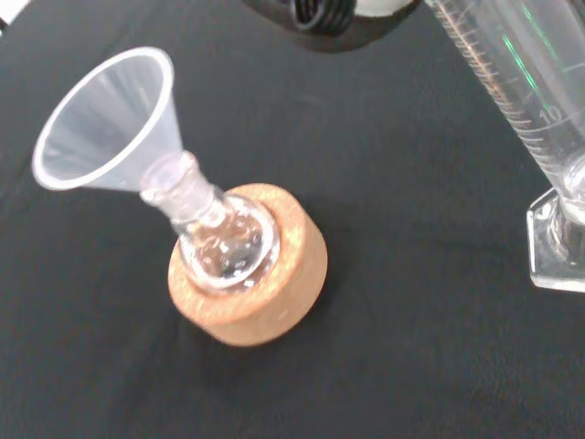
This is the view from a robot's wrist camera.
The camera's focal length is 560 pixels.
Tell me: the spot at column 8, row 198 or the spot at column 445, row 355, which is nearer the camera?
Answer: the spot at column 445, row 355
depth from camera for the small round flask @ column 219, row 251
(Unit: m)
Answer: 0.261 m
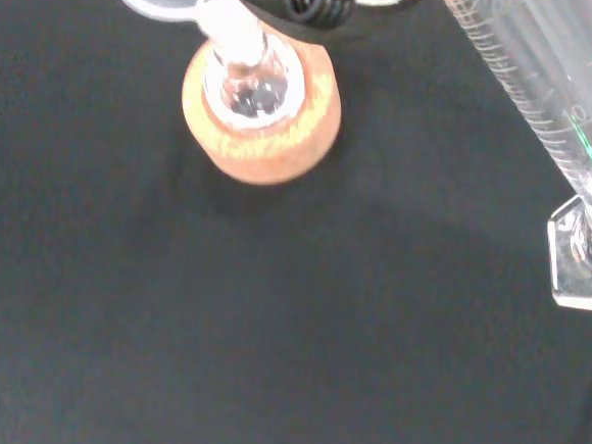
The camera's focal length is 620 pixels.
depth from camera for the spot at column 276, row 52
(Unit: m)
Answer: 0.296 m
